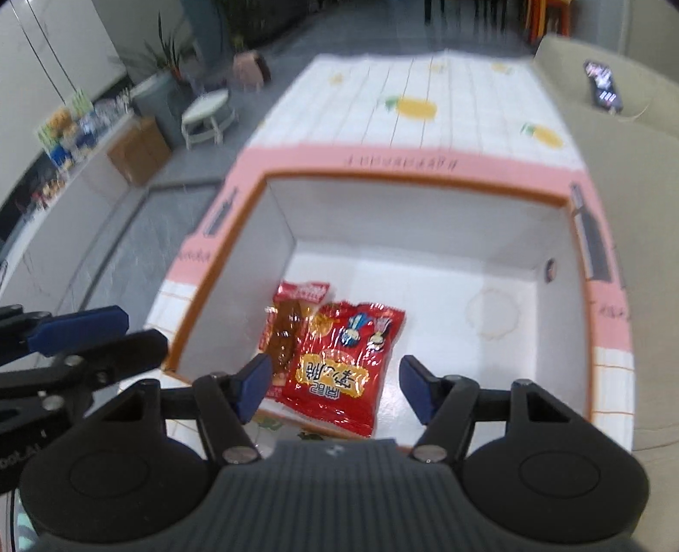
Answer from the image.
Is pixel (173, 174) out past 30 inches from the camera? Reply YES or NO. YES
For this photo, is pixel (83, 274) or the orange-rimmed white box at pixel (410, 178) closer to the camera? the orange-rimmed white box at pixel (410, 178)
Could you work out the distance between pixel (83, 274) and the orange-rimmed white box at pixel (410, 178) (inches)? around 57.8 inches
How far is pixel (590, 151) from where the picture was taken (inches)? around 15.8 inches
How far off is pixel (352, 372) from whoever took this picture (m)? around 0.277 metres
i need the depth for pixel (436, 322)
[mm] around 302 millimetres
